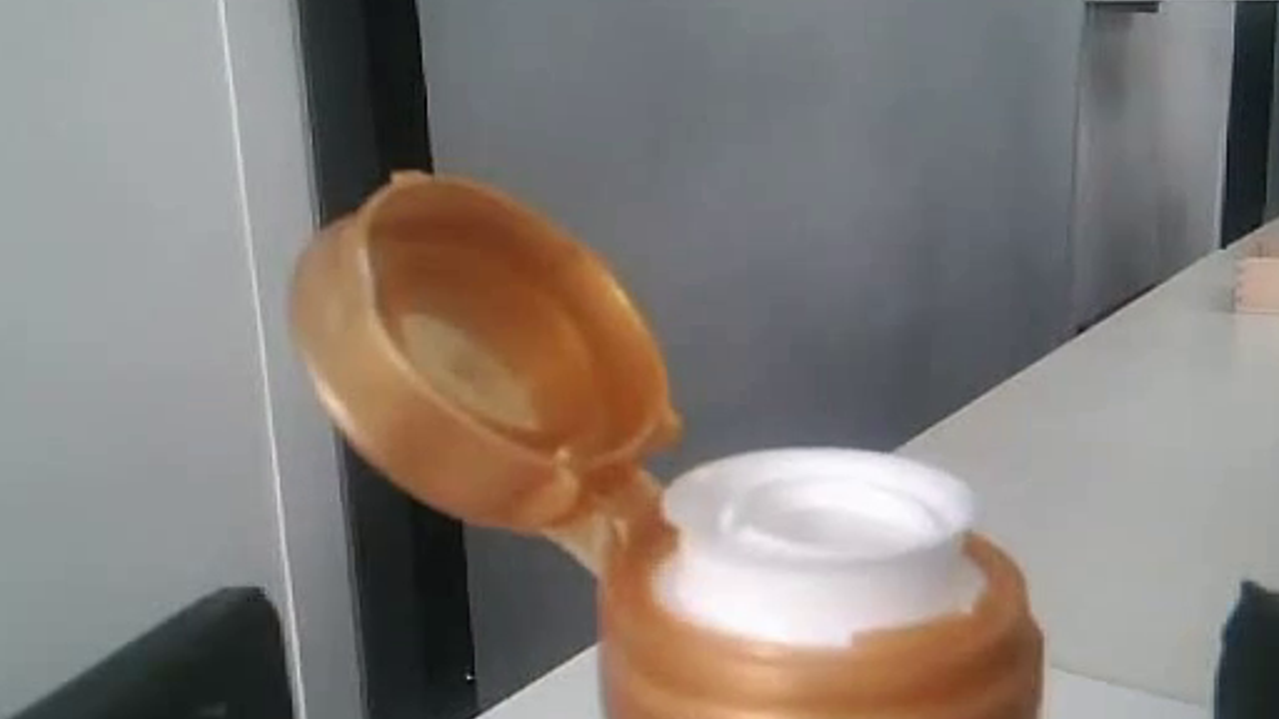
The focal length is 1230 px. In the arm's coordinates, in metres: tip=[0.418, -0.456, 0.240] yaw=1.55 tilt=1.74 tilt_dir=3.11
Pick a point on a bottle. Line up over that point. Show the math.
Bottle: pixel (823, 650)
Where the gripper would land: (759, 674)
Gap right in the image: about 0.005 m
Gap up in the image: about -0.020 m
Image right, in the arm's axes = (cos(yaw), sin(yaw)) = (cos(1.55), sin(1.55)) = (0.021, 1.000)
Image up, in the arm's axes = (-sin(yaw), cos(yaw)) = (-1.000, 0.021)
Move = gap right * image right + gap up * image up = 0.005 * (0.021, 1.000) + (-0.020) * (-1.000, 0.021) = (0.020, 0.005) m
Target = tip + move = (0.418, -0.456) + (0.020, 0.005) = (0.438, -0.451) m
Length of the move = sqrt(0.020^2 + 0.005^2) = 0.021 m
Lined up to begin with (within 0.02 m)? 0.021 >= 0.02, so no
